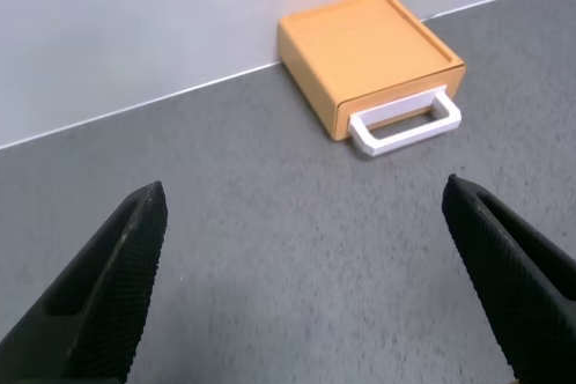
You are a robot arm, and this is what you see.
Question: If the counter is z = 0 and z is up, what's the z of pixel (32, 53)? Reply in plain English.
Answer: Its height is 0.126 m.

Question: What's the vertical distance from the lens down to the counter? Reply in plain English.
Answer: It's 0.416 m up.

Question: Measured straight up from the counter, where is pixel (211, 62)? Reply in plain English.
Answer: It's 0.037 m up.

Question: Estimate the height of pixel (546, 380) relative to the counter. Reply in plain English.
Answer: It's 0.331 m up.

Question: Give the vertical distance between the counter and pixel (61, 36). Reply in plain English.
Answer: It's 0.138 m up.

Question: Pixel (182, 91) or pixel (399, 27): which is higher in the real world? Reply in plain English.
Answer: It's pixel (399, 27).

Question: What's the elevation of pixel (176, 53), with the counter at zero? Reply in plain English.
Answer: It's 0.069 m up.

